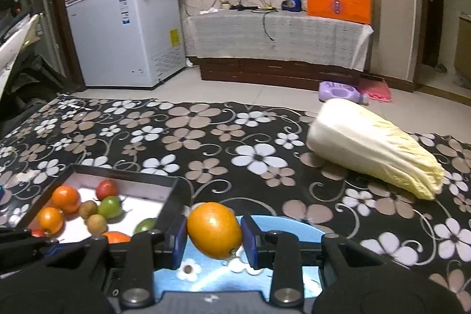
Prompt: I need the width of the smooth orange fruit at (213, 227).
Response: Roughly 27 mm.

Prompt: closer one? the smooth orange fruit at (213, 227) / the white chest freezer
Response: The smooth orange fruit.

